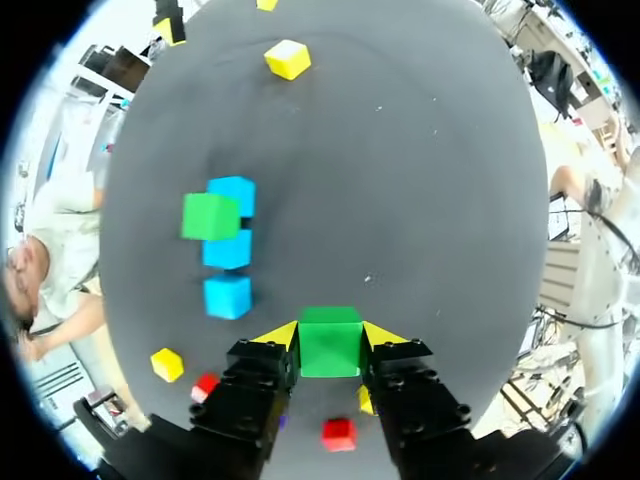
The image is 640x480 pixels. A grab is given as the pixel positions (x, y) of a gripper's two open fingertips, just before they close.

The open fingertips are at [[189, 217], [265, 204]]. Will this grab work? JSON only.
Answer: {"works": true}

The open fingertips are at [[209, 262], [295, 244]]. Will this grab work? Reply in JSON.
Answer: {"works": false, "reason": "slips"}

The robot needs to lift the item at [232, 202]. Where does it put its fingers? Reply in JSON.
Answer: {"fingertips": [[201, 192], [256, 233]]}

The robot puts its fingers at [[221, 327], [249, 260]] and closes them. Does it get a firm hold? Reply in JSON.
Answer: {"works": false, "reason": "blocked"}

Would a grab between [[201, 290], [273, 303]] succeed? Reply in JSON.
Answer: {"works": true}

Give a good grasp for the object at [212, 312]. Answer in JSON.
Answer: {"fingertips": [[201, 269], [270, 319]]}

